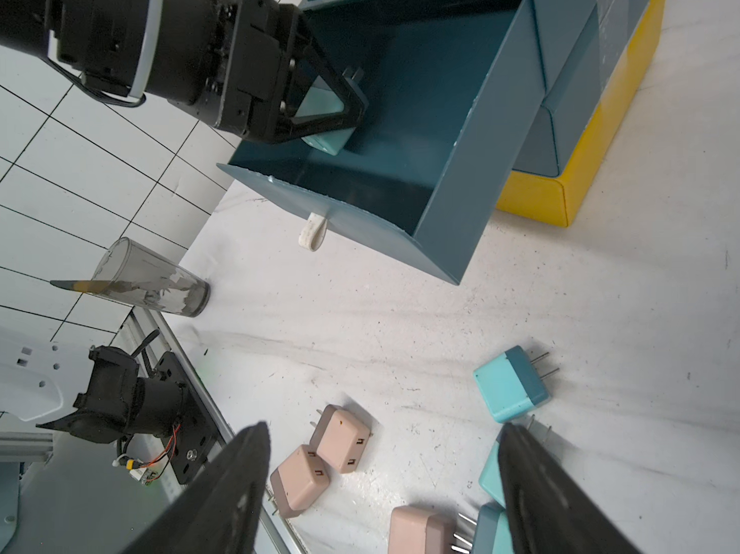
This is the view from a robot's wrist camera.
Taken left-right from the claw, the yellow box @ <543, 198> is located 13.2 cm right.
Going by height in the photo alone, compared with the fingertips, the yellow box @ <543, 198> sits higher.
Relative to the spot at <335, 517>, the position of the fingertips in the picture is higher.
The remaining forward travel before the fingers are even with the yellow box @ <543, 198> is 21.4 cm.
